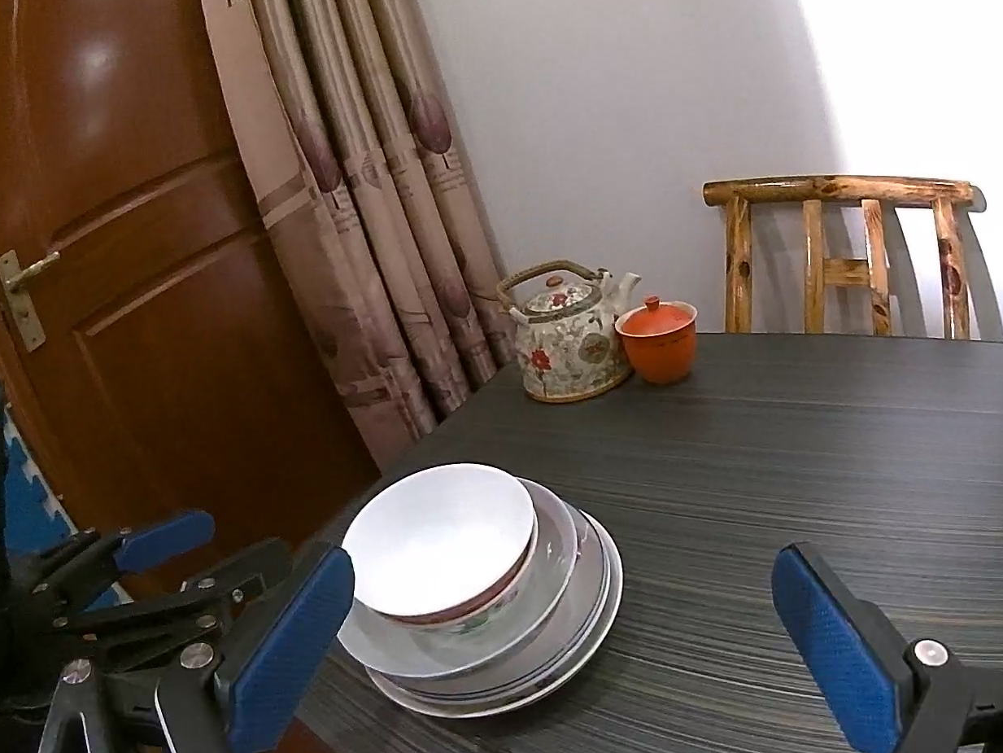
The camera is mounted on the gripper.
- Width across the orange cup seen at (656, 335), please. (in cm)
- Around 7.8 cm across.
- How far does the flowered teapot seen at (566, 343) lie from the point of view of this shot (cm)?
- About 53.4 cm.
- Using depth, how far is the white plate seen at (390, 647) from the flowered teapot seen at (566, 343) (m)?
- Roughly 0.367 m.
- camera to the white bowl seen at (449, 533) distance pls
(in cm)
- Close to 27.4 cm.
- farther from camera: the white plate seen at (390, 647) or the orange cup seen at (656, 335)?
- I'd go with the orange cup.
